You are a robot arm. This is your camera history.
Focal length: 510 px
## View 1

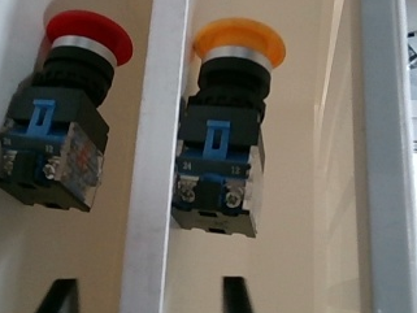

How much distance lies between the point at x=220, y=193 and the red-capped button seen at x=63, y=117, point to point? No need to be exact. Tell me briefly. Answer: About 6 centimeters apart.
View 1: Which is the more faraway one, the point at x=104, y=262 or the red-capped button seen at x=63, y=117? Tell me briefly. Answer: Probably the point at x=104, y=262.
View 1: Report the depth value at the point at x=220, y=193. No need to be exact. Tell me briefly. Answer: Roughly 17 centimeters.
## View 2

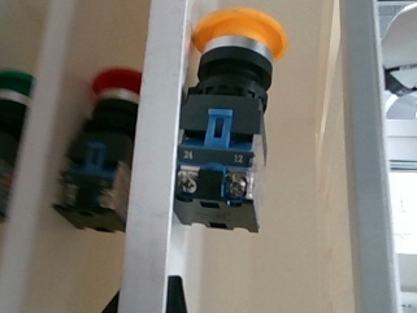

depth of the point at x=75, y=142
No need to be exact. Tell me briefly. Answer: Roughly 23 centimeters from the viewpoint.
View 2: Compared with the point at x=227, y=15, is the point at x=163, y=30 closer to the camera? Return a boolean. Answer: True
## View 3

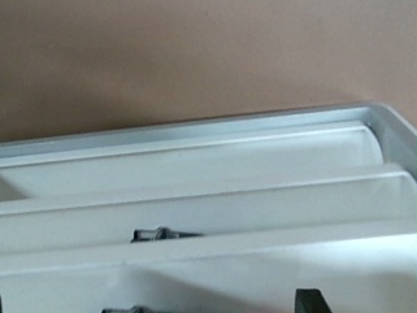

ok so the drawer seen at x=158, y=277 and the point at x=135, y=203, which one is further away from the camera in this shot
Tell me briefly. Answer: Looks like the point at x=135, y=203.
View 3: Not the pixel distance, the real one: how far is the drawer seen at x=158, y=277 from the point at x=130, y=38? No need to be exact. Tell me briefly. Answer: Somewhere around 17 centimeters.
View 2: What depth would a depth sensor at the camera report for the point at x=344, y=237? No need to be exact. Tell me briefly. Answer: Around 19 centimeters.
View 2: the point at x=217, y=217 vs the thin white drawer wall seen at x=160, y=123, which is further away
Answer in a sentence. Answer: The point at x=217, y=217 is the more distant one.
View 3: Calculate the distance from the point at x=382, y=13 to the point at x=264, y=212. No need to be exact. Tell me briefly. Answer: About 14 centimeters.
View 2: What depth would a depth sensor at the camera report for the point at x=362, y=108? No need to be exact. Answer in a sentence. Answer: The point at x=362, y=108 sits about 19 centimeters away.
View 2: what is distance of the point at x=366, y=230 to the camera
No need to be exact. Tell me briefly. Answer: Roughly 18 centimeters from the viewpoint.
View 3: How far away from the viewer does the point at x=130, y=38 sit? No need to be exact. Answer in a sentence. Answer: It's 31 centimeters away.
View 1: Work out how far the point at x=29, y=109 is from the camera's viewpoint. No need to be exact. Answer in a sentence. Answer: It's roughly 18 centimeters from the lens.
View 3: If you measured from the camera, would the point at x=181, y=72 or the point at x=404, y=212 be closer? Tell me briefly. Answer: The point at x=404, y=212, I think.
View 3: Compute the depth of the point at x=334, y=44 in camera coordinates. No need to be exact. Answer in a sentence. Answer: Its depth is about 31 centimeters.
